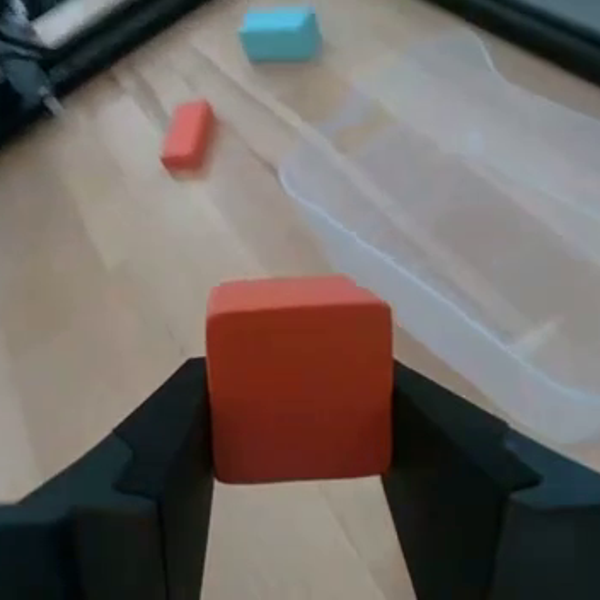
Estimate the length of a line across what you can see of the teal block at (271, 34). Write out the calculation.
True size ≈ 6.8 cm
Opposite edges: (239, 36), (319, 33)
Size in the image = sqrt((319 - 239)^2 + (36 - 33)^2) = 80 px
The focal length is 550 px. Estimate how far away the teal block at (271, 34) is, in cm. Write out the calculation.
Distance = focal length * true size / size in the image = 550 * 6.8 / 80 = 46.8 cm
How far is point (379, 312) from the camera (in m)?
0.09
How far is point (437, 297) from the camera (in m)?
0.31
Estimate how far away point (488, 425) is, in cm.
7.5
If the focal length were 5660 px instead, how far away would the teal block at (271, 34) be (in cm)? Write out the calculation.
Distance = focal length * true size / size in the image = 5660 * 6.8 / 80 = 481.1 cm
